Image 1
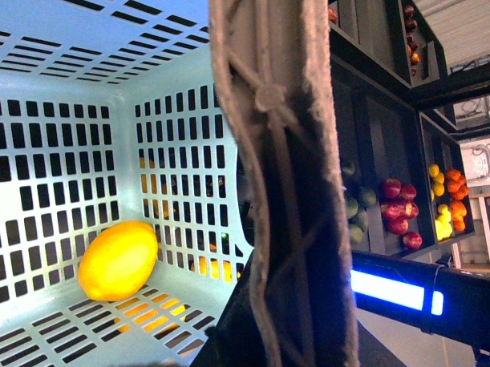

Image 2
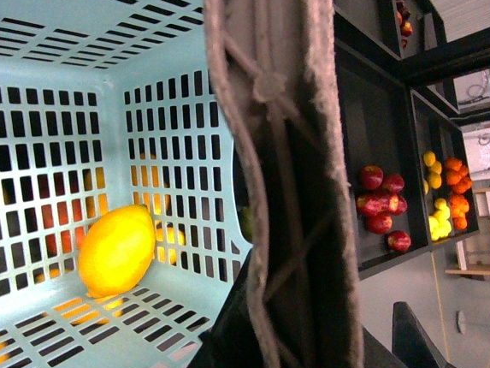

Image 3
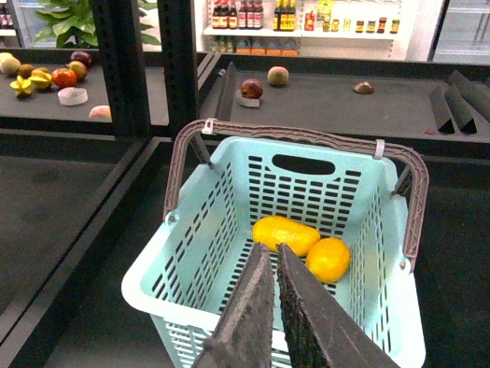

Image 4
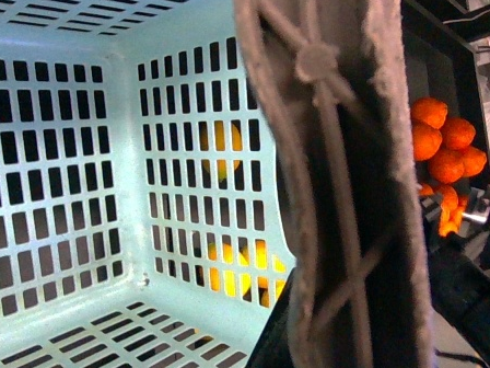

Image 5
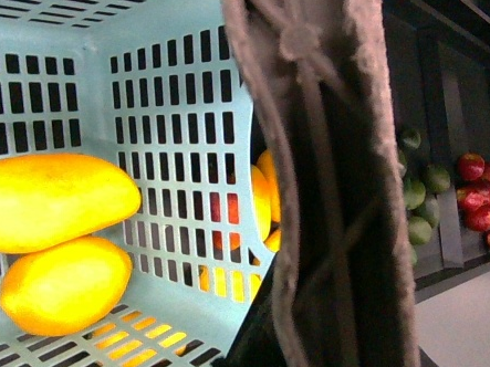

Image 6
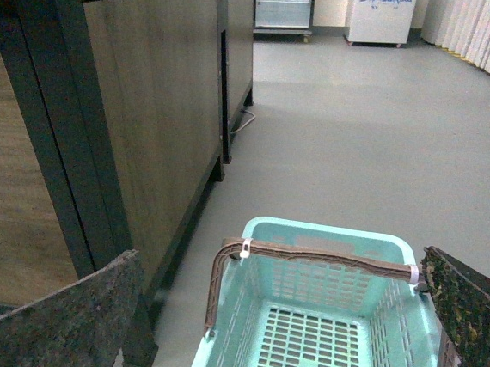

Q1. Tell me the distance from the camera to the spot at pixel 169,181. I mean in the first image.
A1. I'd estimate 31.4 centimeters.

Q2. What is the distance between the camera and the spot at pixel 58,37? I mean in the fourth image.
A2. Estimated at 30.6 centimeters.

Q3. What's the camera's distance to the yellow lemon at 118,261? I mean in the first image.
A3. It's 29.4 centimeters away.

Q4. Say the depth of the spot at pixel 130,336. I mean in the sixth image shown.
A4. Somewhere near 54.6 centimeters.

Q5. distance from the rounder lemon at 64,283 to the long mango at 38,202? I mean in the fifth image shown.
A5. Roughly 5.5 centimeters.

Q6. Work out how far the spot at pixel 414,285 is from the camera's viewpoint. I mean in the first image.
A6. About 25.9 centimeters from the camera.

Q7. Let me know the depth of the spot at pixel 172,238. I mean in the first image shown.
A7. Its depth is about 32.1 centimeters.

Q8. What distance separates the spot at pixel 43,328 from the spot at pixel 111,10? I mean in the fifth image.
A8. About 20.6 centimeters.

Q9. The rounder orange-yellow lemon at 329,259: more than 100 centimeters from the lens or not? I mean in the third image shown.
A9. nope

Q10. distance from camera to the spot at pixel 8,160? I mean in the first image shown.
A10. Roughly 25.6 centimeters from the viewpoint.

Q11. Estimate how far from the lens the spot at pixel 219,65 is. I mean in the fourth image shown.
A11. The depth is 29.4 centimeters.

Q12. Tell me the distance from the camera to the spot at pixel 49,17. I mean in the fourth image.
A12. Looks like 26.8 centimeters.

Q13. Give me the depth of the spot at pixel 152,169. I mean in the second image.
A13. 32.1 centimeters, roughly.

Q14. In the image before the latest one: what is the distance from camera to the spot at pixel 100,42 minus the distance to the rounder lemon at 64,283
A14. The spot at pixel 100,42 sits 4.7 centimeters further back.

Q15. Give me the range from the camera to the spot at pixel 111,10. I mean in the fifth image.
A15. Estimated at 28.2 centimeters.

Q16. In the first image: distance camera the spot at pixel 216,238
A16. 29.3 centimeters from the camera.

